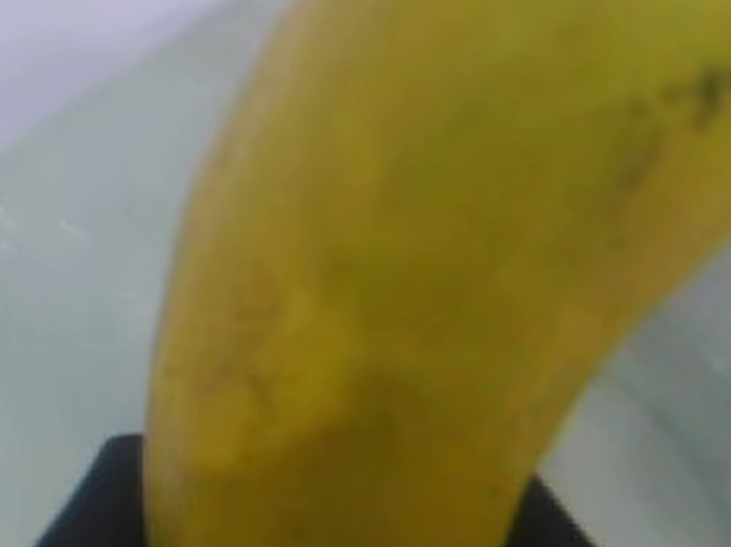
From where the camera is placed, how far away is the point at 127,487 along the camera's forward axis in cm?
10.5

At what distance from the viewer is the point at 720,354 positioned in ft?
0.69

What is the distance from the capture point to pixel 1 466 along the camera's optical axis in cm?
20.0

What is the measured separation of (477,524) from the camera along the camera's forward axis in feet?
0.32

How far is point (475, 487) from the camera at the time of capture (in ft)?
0.30

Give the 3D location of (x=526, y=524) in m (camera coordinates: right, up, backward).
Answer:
(0.014, -0.021, -0.100)

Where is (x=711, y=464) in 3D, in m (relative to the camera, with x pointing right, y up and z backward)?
(0.060, -0.033, -0.208)

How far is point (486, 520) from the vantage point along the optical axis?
0.322ft

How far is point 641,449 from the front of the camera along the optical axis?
212mm

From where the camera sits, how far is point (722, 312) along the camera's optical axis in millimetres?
211

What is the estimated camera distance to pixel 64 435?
20.1 cm
